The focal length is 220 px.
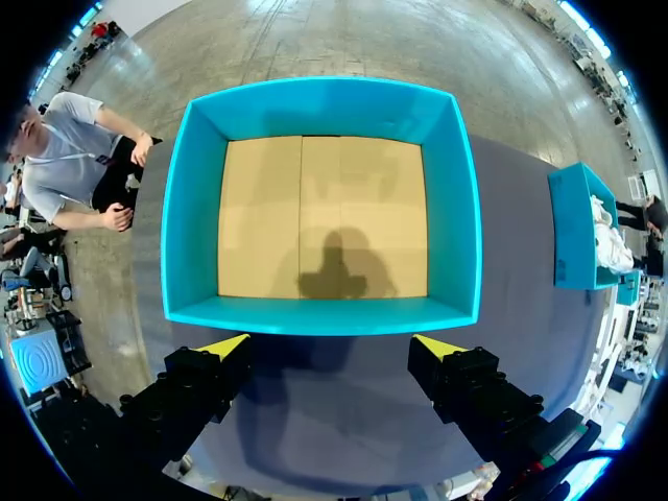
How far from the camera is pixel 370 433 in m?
0.346

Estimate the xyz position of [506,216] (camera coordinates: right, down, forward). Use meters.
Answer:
(0.362, -0.081, 0.348)

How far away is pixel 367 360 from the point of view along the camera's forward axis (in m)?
0.346

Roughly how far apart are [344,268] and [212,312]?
20.3cm

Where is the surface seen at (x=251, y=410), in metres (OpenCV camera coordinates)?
(-0.165, 0.314, 0.345)

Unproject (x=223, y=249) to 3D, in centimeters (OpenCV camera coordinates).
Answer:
(-18.2, -1.0, 34.1)

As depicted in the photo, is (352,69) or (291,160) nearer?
(291,160)

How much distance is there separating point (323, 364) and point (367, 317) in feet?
0.551

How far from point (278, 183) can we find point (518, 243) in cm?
49.5

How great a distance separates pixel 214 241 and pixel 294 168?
7.10 inches

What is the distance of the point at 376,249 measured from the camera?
34.3 centimetres

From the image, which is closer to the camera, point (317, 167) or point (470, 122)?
point (317, 167)

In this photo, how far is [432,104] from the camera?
0.232 m

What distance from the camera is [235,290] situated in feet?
1.114

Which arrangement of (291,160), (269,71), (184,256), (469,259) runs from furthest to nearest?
(269,71)
(291,160)
(184,256)
(469,259)

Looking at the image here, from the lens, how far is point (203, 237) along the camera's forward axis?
29.5cm

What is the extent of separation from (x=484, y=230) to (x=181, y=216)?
50.1cm

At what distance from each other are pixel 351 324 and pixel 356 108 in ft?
0.938

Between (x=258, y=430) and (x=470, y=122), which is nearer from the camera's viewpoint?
(x=258, y=430)

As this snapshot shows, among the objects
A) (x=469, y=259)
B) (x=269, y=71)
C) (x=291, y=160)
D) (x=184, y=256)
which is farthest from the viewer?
(x=269, y=71)

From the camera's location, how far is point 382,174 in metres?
0.343

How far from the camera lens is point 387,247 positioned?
34.3 centimetres

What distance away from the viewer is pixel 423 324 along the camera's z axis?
20.8cm
